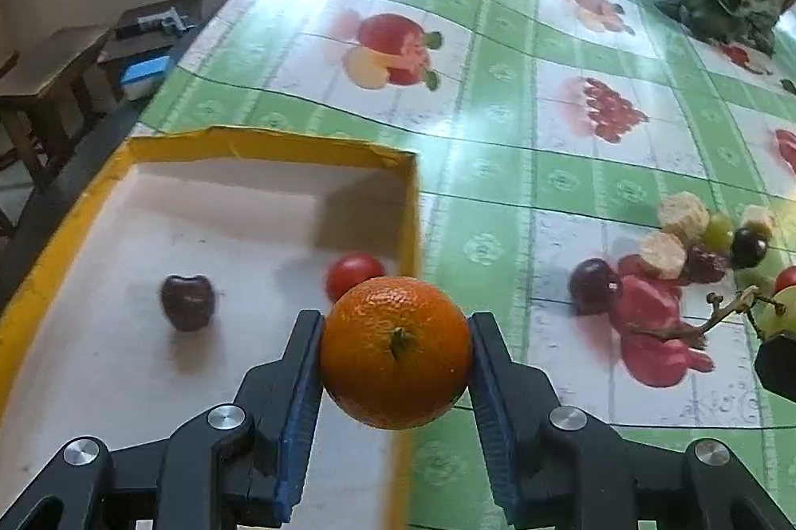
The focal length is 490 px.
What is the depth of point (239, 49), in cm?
37.2
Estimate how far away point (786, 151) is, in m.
0.357
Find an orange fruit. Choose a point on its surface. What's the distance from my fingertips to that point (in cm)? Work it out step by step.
Where the fingertips would meet: pixel (392, 338), depth ≈ 13.1 cm
Orange fruit: pixel (397, 343), depth ≈ 9.9 cm
Ahead = object depth - fingertip depth = 9.9 - 13.1 = -3.2 cm
Right of the fingertips ≈ 0.1 cm
Down from the fingertips ≈ -0.7 cm
Straight-line distance = sqrt(ahead^2 + right^2 + down^2) = sqrt((-3.2)^2 + 0.1^2 + (-0.7)^2) = 3.3 cm
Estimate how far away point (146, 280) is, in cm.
25.0
